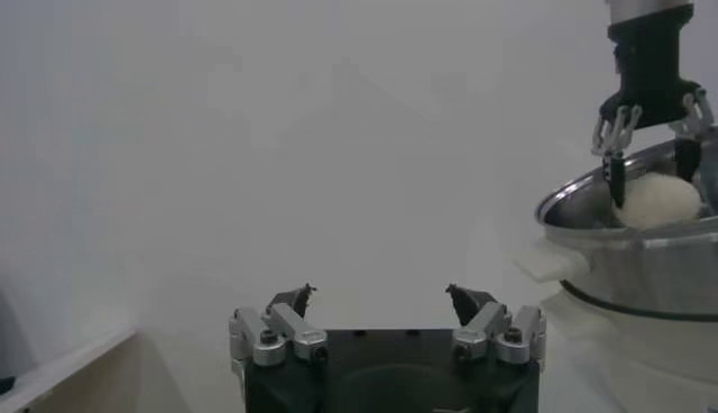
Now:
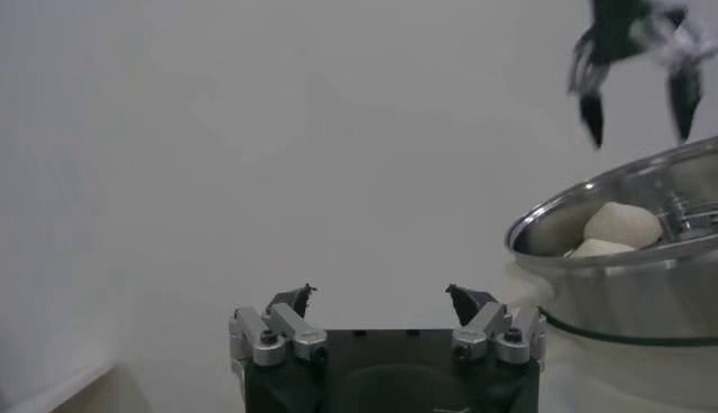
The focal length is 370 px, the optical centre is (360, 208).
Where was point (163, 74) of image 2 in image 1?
[185, 41]
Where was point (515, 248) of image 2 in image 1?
[546, 221]
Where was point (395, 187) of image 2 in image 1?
[417, 163]
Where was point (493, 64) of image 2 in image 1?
[523, 37]
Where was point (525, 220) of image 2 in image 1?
[556, 196]
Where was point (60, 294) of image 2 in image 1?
[83, 260]
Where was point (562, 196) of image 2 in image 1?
[595, 174]
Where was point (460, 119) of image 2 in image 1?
[487, 94]
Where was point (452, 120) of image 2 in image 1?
[479, 95]
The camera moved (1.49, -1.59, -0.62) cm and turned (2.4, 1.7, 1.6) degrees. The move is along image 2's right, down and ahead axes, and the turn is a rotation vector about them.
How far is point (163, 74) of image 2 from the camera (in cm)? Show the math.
Match in image 1: (185, 41)
Lens distortion: small
With the camera's turn undone = (185, 41) rotated by (-2.4, -1.7, -1.6) degrees = (170, 62)
Shift in y = 62 − 74 = -12 px
Pixels from centre = 62 − 208 = -146 px
Depth = (focal length × move down − pixels from centre × move ahead) / shift = (370 × (-1.59) − (-146) × (-0.62)) / (-12) = (-588.3 − 90.52) / (-12) = -678.82 / (-12) = 56.6 cm
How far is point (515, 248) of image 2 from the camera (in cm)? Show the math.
Match in image 1: (546, 221)
Lens distortion: small
With the camera's turn undone = (546, 221) rotated by (-2.4, -1.7, -1.6) degrees = (533, 231)
Shift in x = 533 − 515 = 18 px
Pixels from centre = 533 − 360 = 173 px
Depth = (focal length × move right − pixels from centre × move ahead) / shift = (370 × 1.49 − 173 × (-0.62)) / 18 = (551.3 − (-107.26)) / 18 = 658.56 / 18 = 36.6 cm
